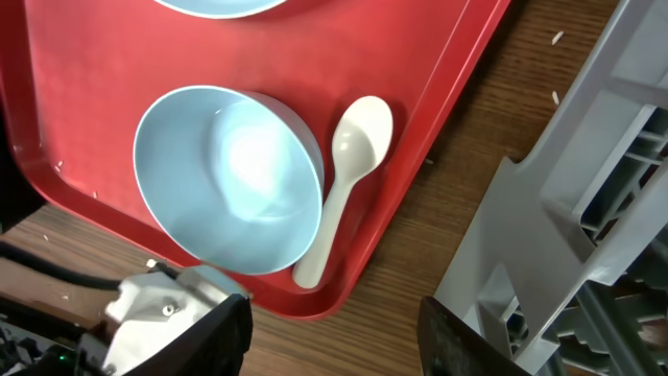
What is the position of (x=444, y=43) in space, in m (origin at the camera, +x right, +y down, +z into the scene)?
(0.058, -0.074, 0.174)

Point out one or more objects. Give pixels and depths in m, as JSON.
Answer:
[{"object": "glossy red plastic tray", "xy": [85, 85], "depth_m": 0.244}]

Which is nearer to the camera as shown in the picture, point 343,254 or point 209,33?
point 209,33

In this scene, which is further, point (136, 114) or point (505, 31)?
point (136, 114)

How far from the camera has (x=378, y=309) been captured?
267 mm

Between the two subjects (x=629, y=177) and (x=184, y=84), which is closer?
(x=629, y=177)

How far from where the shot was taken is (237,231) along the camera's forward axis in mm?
237

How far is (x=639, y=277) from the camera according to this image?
0.194 m

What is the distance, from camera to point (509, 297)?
16.2 centimetres

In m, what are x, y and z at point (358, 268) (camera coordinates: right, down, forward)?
(0.019, 0.057, 0.236)

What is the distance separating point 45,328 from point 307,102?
440mm

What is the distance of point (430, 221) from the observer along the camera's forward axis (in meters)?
0.222

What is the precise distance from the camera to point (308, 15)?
18.4 centimetres

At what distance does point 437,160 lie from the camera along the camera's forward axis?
0.203 meters

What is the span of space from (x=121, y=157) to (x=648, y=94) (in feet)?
1.020

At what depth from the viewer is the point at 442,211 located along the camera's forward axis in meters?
0.217

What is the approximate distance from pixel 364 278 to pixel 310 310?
5.1cm

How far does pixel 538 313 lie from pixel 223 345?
116 millimetres
